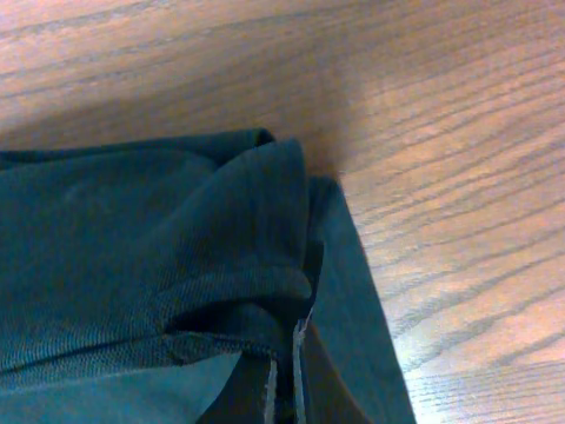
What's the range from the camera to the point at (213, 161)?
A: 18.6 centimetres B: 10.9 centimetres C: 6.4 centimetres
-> A
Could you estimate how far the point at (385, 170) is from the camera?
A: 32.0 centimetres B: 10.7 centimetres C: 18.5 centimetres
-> C
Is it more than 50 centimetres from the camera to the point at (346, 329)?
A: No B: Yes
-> A
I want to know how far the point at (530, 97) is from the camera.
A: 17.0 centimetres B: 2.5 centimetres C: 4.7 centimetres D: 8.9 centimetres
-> A
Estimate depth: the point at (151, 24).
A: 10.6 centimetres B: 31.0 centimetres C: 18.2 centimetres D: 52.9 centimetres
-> C
